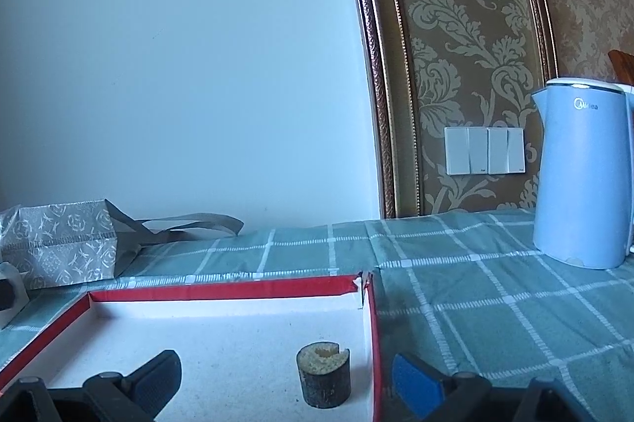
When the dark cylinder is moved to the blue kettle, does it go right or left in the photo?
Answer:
Right.
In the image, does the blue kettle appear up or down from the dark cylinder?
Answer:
Up.
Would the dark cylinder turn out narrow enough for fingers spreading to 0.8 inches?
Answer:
No.
